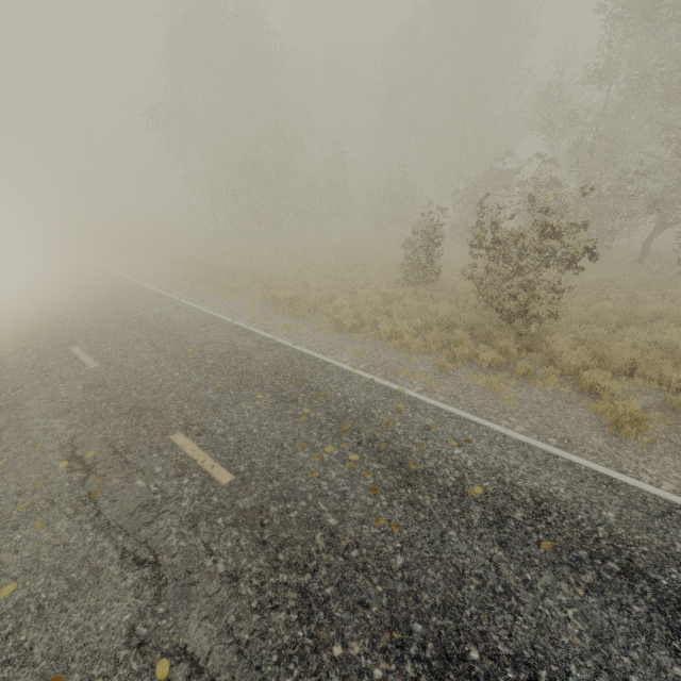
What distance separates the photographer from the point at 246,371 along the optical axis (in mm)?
7379

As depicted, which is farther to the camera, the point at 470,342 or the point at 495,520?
the point at 470,342

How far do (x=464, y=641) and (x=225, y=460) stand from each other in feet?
11.7

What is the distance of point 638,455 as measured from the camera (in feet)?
18.0

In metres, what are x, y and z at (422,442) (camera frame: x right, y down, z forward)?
(1.32, 1.63, 5.46)

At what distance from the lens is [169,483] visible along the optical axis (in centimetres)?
467

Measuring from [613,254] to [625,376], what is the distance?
13480mm

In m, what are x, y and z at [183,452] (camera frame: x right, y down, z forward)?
(-2.39, 1.71, 5.18)

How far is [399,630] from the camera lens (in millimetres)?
3158

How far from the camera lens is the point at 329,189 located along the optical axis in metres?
26.8

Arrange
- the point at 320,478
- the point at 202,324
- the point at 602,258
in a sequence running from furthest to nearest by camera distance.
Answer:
the point at 602,258
the point at 202,324
the point at 320,478

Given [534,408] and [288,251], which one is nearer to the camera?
[534,408]

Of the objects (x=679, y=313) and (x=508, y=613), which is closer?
(x=508, y=613)

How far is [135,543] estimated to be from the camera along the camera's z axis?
3930 millimetres

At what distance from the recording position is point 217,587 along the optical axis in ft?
11.5

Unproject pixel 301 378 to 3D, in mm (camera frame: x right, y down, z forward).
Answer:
(-820, 797, 7188)

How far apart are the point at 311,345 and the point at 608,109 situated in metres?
15.9

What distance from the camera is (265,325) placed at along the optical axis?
33.7ft

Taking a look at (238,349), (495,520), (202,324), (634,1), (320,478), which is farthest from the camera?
(634,1)

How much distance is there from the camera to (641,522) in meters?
4.21

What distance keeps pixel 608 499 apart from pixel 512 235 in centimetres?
658

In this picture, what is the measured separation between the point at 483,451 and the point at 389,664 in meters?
3.15

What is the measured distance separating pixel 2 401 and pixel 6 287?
9.38 m
